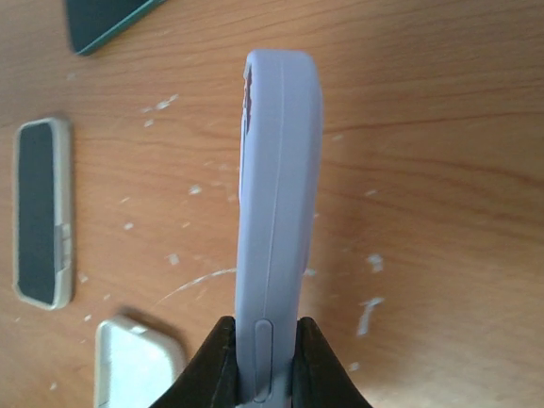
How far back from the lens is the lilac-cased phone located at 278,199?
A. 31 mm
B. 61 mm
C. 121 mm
B
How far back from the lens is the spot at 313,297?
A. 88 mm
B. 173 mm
B
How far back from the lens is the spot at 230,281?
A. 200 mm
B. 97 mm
A
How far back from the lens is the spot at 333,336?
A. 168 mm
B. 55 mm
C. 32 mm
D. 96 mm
A
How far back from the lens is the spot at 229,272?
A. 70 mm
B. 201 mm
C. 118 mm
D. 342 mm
B
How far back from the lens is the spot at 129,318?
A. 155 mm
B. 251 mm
B
